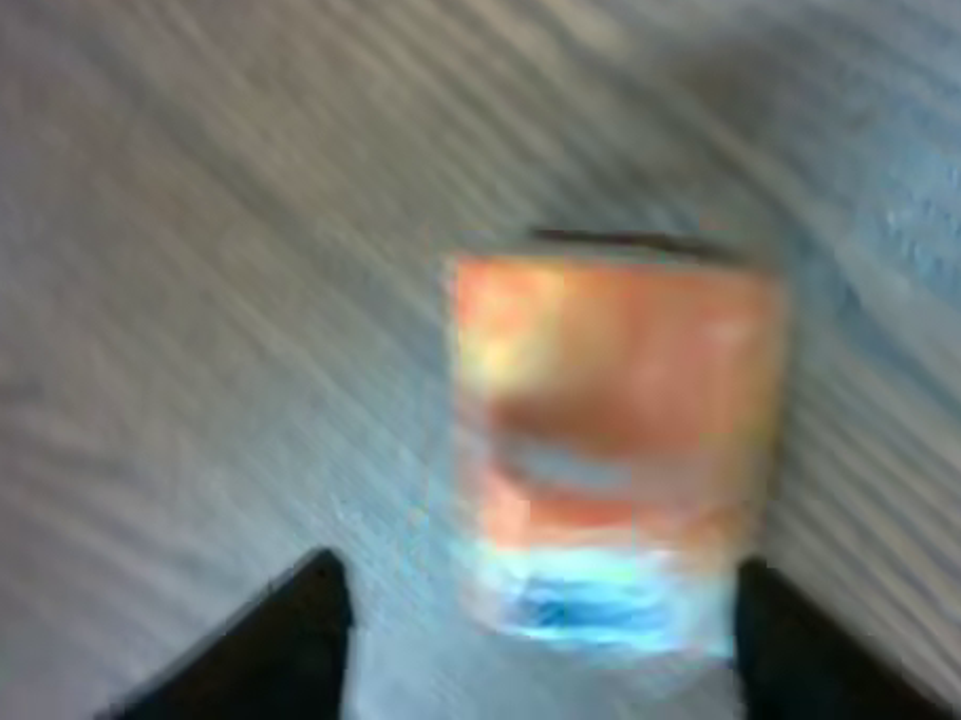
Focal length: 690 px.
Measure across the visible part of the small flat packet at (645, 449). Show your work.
True size ~ 7.0 cm
Opposite edges: (455, 449), (774, 449)
Size in the image = 774 - 455 = 319 px
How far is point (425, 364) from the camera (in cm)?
15.6
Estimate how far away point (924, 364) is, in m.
0.130
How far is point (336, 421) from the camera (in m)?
0.165
